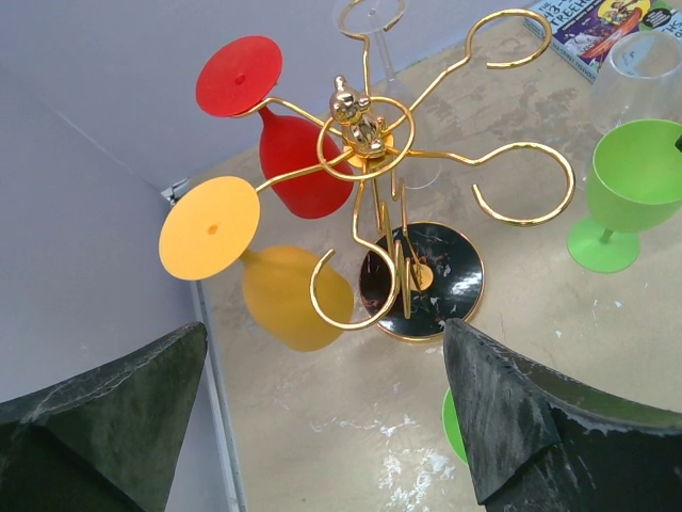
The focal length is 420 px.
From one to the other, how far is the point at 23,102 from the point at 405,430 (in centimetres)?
61.5

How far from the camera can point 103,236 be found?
55.0cm

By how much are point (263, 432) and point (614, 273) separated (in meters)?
0.457

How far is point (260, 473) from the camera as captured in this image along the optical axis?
0.497m

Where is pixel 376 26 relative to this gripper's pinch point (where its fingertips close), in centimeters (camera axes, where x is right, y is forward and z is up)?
(3.0, 14.7, 19.2)

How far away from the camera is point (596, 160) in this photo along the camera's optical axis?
0.362 meters

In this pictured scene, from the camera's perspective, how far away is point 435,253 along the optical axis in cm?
51.9

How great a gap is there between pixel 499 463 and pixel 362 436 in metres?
0.413

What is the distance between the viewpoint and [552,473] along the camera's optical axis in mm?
73

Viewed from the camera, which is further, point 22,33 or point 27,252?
point 22,33

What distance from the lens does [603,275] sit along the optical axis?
1.541 ft

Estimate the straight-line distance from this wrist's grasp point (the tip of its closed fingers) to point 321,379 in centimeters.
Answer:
39.3

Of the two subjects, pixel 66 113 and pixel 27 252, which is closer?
pixel 27 252

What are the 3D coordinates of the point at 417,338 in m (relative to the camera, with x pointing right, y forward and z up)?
(0.083, 0.486, -0.092)

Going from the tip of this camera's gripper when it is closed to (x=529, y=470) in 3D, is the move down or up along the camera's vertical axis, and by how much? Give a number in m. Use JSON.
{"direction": "down", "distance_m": 0.018}

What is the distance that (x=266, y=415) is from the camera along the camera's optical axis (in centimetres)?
52.3

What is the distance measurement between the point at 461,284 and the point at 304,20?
0.427m

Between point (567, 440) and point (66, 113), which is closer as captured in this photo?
point (567, 440)

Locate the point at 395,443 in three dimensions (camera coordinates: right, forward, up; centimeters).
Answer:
(5.6, 46.6, -20.7)

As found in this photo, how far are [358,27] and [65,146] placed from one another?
46.7 centimetres

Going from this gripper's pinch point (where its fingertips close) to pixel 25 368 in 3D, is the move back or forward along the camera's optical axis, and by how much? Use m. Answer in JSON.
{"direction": "forward", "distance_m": 0.218}

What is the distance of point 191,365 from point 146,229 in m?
0.593

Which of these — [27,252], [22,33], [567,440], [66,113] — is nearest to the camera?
[567,440]

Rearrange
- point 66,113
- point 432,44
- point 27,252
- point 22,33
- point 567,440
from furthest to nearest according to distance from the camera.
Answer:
point 432,44, point 66,113, point 22,33, point 27,252, point 567,440

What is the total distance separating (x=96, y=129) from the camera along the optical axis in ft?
2.007

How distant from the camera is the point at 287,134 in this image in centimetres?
36.7

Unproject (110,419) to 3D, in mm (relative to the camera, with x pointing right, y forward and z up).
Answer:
(-50, 86, -34)
